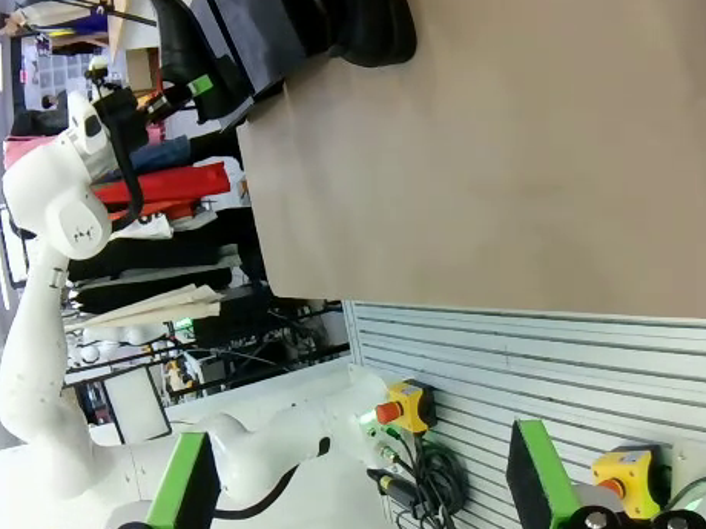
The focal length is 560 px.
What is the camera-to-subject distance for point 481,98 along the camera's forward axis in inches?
21.58

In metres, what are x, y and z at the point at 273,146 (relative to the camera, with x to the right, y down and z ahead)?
(-0.152, -0.228, 1.055)

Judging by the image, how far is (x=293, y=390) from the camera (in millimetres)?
1396

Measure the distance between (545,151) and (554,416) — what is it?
0.41m

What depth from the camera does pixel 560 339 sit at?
27.43 inches

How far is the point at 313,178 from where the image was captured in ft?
3.04

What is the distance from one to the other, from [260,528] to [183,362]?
243.1 cm

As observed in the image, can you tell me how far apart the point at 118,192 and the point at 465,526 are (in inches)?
66.33

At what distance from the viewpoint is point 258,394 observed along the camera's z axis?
142.9 cm

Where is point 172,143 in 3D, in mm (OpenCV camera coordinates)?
(-745, -504, 2193)

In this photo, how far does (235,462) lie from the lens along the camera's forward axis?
0.95m

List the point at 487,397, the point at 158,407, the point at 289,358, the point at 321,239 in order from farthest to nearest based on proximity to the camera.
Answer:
1. the point at 289,358
2. the point at 158,407
3. the point at 321,239
4. the point at 487,397

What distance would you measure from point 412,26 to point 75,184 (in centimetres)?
48.1

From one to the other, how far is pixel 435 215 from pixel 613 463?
0.37m

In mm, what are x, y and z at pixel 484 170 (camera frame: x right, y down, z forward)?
(138, -99, 570)

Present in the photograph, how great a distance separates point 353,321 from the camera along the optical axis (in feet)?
4.00

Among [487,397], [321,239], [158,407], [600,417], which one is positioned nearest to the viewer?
[600,417]

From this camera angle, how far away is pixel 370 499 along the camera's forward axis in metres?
1.28

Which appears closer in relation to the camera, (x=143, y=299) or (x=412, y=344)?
(x=412, y=344)

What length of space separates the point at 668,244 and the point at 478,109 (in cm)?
24.7

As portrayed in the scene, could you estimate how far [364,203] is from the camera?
803 millimetres

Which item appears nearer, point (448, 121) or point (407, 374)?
point (448, 121)

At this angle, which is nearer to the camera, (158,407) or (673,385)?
(673,385)
